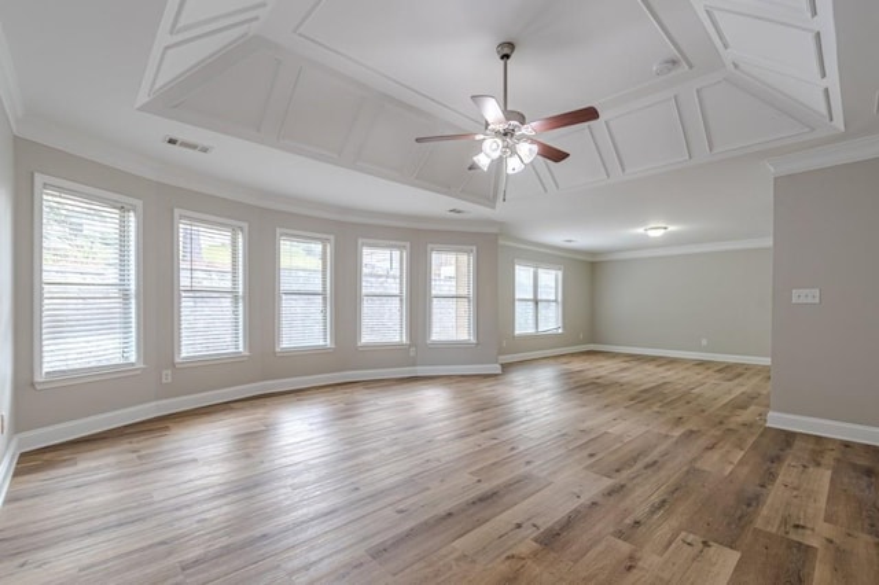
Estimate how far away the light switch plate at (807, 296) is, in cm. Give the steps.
Edge pixels: (791, 296), (820, 296)
Physical span ~ 27.2 cm
Span in the image = 820 - 791 = 29 px
Focal length ~ 400 px
Distance = focal length * physical span / span in the image = 400 * 27.2 / 29 = 375.2 cm
